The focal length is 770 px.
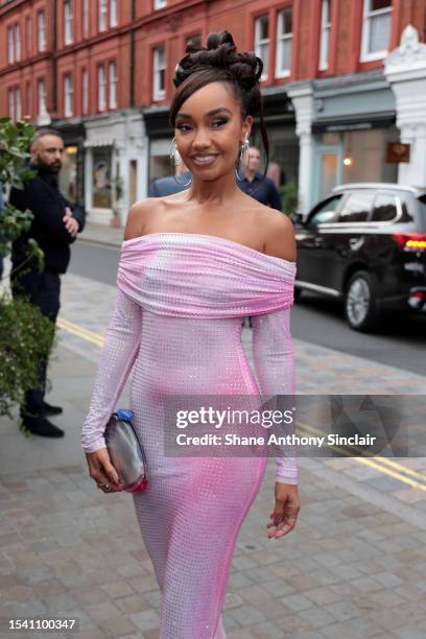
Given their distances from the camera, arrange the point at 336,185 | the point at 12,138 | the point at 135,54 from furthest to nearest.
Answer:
the point at 135,54 > the point at 336,185 > the point at 12,138

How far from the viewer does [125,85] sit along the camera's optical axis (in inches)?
1238

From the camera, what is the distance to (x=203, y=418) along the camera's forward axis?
2109 mm

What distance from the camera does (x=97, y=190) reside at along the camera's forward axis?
34.5m

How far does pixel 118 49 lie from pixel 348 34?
14.3m

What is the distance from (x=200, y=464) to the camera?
211cm

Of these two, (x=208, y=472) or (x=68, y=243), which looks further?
(x=68, y=243)

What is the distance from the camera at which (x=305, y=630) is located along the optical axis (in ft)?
10.4

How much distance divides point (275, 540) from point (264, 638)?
918 mm

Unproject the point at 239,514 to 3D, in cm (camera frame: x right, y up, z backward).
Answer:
(7, -55, -216)

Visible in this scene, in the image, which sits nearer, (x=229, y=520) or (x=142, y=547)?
(x=229, y=520)

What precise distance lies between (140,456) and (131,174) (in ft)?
99.8

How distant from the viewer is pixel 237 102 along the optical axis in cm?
212

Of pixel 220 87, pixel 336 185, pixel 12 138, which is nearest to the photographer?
pixel 220 87

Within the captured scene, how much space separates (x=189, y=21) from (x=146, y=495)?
89.0 feet

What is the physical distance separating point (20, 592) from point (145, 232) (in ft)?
6.40

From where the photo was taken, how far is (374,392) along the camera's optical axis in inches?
282

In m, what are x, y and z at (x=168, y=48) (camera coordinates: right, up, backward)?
(-1.63, 9.97, -28.38)

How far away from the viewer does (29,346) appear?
4648 mm

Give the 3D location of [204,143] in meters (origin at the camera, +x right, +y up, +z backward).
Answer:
(-0.02, 0.47, -2.07)

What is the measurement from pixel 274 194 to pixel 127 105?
24078mm

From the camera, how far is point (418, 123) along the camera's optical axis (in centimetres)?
1792
